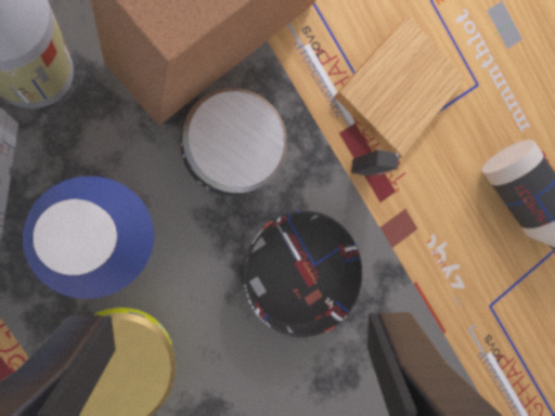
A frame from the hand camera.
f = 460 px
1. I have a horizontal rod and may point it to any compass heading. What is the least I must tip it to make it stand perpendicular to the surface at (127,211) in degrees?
26
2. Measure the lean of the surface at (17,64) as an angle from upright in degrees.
0
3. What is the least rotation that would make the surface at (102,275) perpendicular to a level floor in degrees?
26
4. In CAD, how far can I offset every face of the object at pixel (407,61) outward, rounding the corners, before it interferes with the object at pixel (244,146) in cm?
7.0
